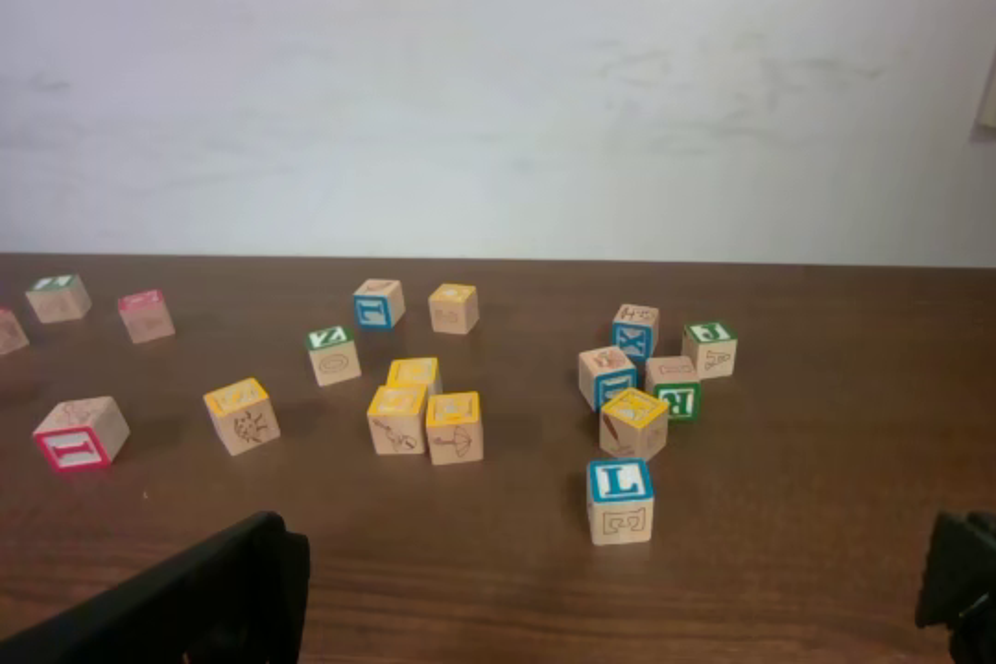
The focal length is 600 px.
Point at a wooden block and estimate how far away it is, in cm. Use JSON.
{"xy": [240, 406], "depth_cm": 36.2}
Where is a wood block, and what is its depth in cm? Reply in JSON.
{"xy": [452, 303], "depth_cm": 48.6}
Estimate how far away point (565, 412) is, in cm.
40.6
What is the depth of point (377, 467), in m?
0.36
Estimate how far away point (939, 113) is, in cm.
54.5
